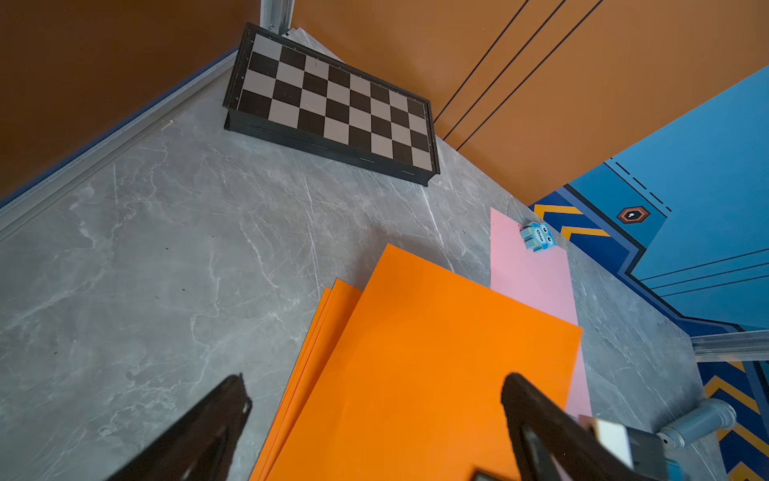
the orange sheet at column 401, row 415 left or right of hand: right
the orange sheet at column 401, row 415 camera range: 257 mm
